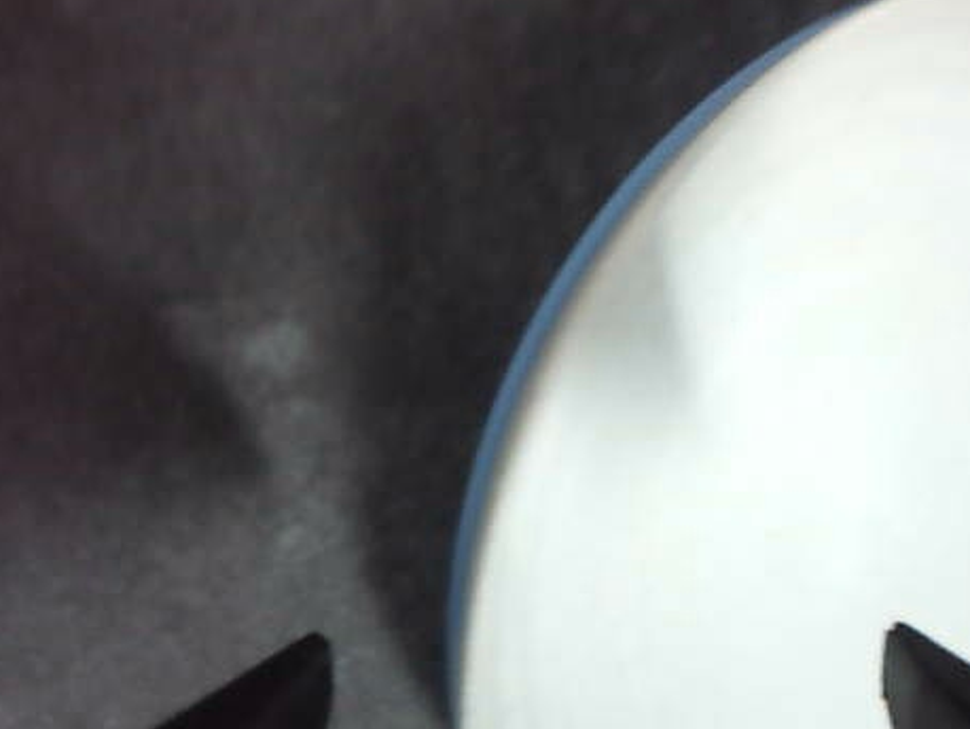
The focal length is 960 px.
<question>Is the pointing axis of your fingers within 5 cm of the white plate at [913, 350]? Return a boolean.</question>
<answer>False</answer>
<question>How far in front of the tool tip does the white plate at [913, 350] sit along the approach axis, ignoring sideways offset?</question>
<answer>7.7 cm.</answer>
